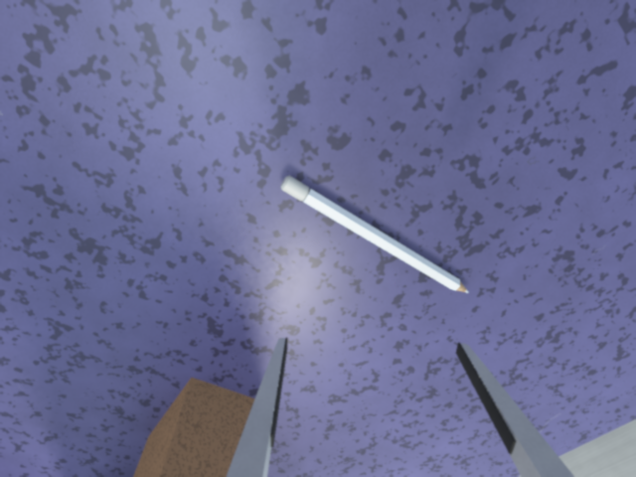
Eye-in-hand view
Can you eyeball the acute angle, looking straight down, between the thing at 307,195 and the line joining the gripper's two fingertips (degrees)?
33
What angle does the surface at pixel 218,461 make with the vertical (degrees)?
0
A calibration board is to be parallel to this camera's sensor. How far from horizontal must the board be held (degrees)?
31
